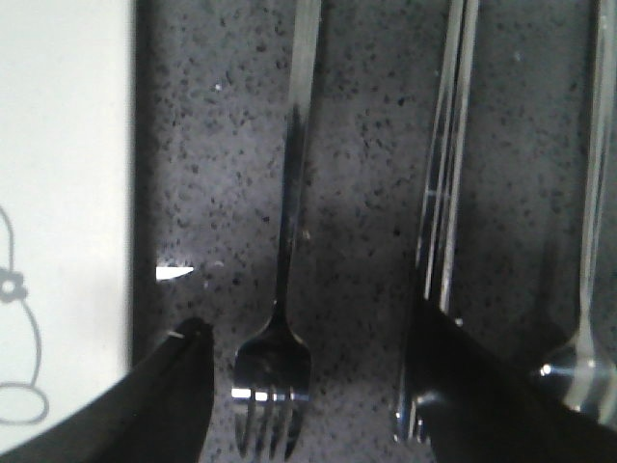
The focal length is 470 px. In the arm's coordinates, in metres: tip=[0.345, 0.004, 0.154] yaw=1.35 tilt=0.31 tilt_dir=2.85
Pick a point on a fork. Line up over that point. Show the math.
Fork: at (281, 319)
Spot straight below the gripper: (313, 311)
Offset right in the image ≈ -0.011 m
Offset up in the image ≈ -0.001 m
Image right, in the arm's axes = (cos(yaw), sin(yaw)) = (cos(1.35), sin(1.35)) = (0.219, 0.976)
Image up, in the arm's axes = (-sin(yaw), cos(yaw)) = (-0.976, 0.219)
Move = offset right × image right + offset up × image up = -0.011 × (0.219, 0.976) + (-0.001) × (-0.976, 0.219) = (-0.001, -0.011) m
New position = tip + move = (0.345, 0.004) + (-0.001, -0.011) = (0.344, -0.007) m
Distance to move = √((-0.001)² + (-0.011)²) = 0.011 m
Already lined up (within 0.02 m)? 0.011 < 0.02, so yes
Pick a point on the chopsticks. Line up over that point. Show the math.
Chopsticks: at (445, 193)
Spot straight below the gripper: (313, 311)
Offset right in the image ≈ 0.044 m
Offset up in the image ≈ 0.038 m
Image right, in the arm's axes = (cos(yaw), sin(yaw)) = (cos(1.35), sin(1.35)) = (0.219, 0.976)
Image up, in the arm's axes = (-sin(yaw), cos(yaw)) = (-0.976, 0.219)
Move = offset right × image right + offset up × image up = 0.044 × (0.219, 0.976) + 0.038 × (-0.976, 0.219) = (-0.027, 0.051) m
New position = tip + move = (0.345, 0.004) + (-0.027, 0.051) = (0.318, 0.055) m
Distance to move = √((-0.027)² + 0.051²) = 0.058 m
Already lined up (within 0.02 m)? 0.058 ≥ 0.02, so no
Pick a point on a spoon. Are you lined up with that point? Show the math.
Spoon: at (590, 290)
Spot straight below the gripper: (313, 311)
Offset right in the image ≈ 0.092 m
Offset up in the image ≈ 0.004 m
Image right, in the arm's axes = (cos(yaw), sin(yaw)) = (cos(1.35), sin(1.35)) = (0.219, 0.976)
Image up, in the arm's axes = (-sin(yaw), cos(yaw)) = (-0.976, 0.219)
Move = offset right × image right + offset up × image up = 0.092 × (0.219, 0.976) + 0.004 × (-0.976, 0.219) = (0.016, 0.091) m
New position = tip + move = (0.345, 0.004) + (0.016, 0.091) = (0.361, 0.095) m
Distance to move = √(0.016² + 0.091²) = 0.092 m
Lined up (within 0.02 m)? 0.092 ≥ 0.02, so no
